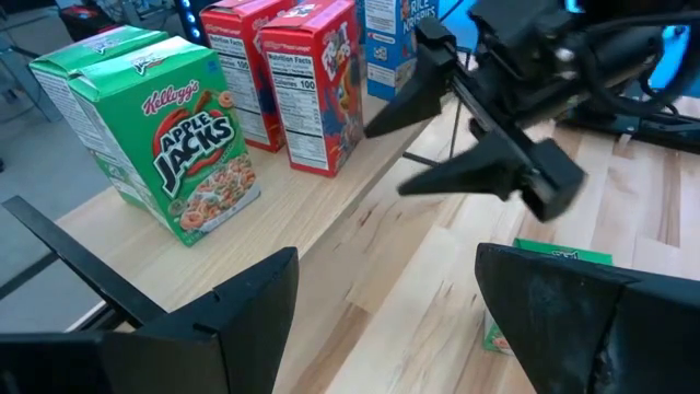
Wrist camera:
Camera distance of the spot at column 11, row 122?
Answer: around 252.1 cm
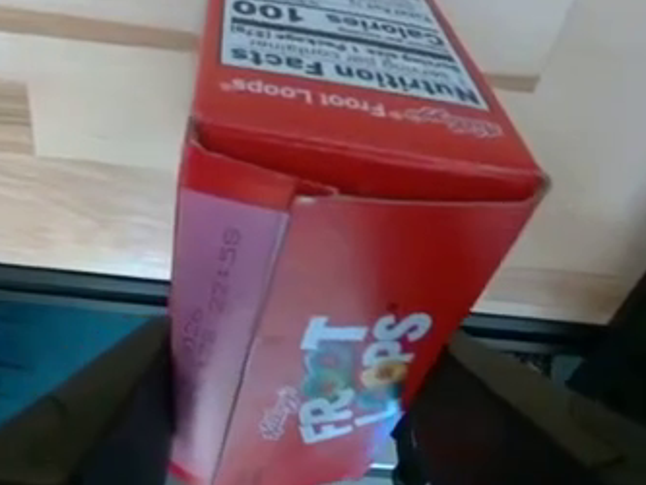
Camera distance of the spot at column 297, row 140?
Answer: around 7.1 cm
